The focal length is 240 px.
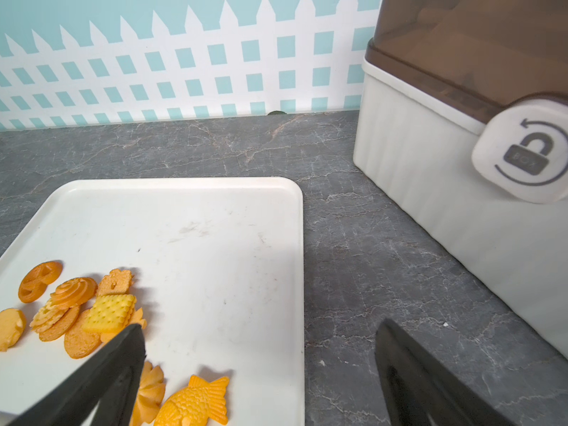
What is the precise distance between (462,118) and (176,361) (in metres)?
0.296

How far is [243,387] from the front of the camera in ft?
0.663

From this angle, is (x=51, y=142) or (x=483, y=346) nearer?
(x=483, y=346)

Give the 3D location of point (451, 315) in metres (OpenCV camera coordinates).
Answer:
(0.148, 0.086, 0.238)

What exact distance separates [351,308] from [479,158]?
15.1 centimetres

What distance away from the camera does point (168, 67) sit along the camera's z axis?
0.426 m

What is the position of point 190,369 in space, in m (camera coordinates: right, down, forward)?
(-0.085, 0.131, 0.209)

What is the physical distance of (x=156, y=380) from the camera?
200 millimetres

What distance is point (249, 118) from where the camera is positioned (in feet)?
1.458

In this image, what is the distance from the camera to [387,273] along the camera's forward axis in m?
0.262

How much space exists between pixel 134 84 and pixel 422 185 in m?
0.527

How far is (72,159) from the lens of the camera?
398 mm

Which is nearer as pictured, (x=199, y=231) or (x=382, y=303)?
(x=382, y=303)

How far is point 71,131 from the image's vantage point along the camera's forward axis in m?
0.454

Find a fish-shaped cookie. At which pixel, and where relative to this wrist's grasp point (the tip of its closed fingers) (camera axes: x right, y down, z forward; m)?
(194, 401), offset (-0.061, 0.090, 0.088)

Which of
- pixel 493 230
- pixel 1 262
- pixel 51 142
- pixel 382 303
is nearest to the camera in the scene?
pixel 493 230

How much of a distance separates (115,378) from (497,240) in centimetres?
25.5

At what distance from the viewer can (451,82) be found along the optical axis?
187mm
